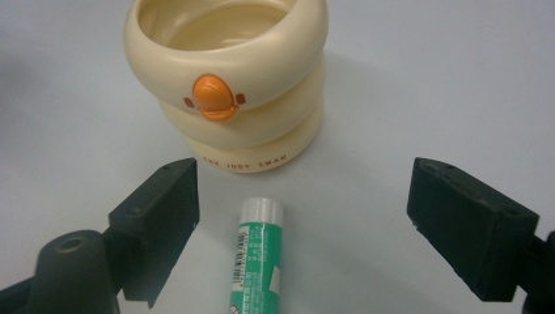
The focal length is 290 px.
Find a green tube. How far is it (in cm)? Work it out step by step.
Location: (257, 270)
Edges: (236, 255), (279, 257)
Size in the image = √((279 − 236)² + (257 − 255)²) = 43 px
True size ≈ 2.3 cm
Depth = focal length × true size / size in the image = 290 × 2.3 / 43 = 15.5 cm
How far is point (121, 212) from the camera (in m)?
0.065
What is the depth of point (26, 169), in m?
0.220
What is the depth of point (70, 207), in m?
0.200
